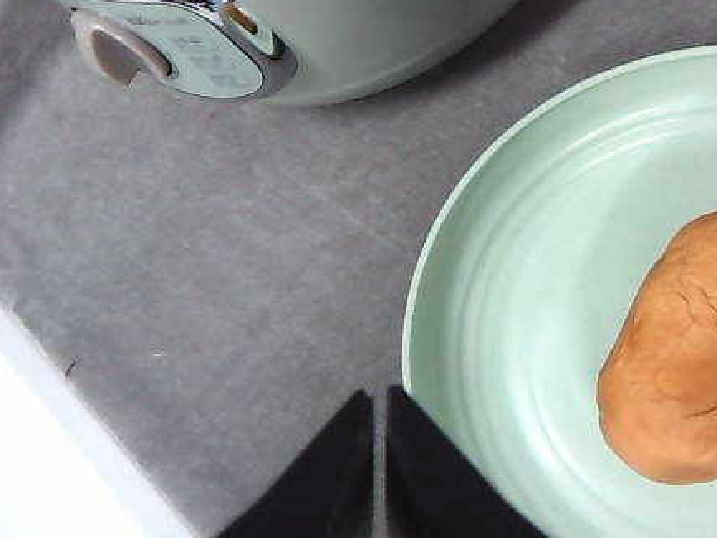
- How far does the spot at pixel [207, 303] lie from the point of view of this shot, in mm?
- It's roughly 344 mm from the lens.
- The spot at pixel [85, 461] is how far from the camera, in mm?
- Maybe 350 mm.
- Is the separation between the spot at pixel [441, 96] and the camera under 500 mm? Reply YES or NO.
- YES.
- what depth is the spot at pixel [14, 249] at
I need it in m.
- Somewhere near 0.405 m.
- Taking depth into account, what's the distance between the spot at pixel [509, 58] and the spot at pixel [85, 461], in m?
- They're about 0.259 m apart.
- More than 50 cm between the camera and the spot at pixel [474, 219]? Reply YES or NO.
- NO.
